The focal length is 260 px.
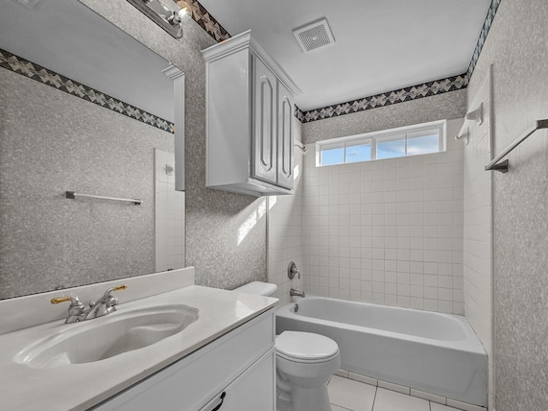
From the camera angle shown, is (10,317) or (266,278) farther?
(266,278)

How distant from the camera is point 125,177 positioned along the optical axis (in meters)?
1.16

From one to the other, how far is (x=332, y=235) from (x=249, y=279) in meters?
1.23

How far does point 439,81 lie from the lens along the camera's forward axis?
249 centimetres

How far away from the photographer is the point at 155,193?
4.23 feet

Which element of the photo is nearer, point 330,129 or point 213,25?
point 213,25

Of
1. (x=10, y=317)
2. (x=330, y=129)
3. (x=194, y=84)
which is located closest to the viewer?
(x=10, y=317)

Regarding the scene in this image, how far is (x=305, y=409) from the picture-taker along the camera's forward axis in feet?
5.05

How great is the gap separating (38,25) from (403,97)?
2737 mm

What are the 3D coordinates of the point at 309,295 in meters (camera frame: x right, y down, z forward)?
(0.40, 1.02, 2.92)

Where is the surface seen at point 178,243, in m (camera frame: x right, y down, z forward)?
(-0.52, 0.21, 1.41)

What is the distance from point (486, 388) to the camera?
1.59 m

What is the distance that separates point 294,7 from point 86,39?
1189 mm

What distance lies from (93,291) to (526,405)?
1.89 m

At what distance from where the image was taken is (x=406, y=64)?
226cm

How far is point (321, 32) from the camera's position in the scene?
187 centimetres

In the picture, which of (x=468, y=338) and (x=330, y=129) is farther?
(x=330, y=129)

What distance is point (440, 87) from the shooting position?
2.48 metres

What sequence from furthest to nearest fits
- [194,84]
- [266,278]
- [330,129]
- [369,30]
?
[330,129] > [266,278] > [369,30] > [194,84]

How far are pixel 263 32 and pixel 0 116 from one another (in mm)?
1617

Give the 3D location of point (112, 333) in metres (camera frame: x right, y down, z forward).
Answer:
(-0.58, 0.47, 0.94)

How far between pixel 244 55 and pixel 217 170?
66 centimetres

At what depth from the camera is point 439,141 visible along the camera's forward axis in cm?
261
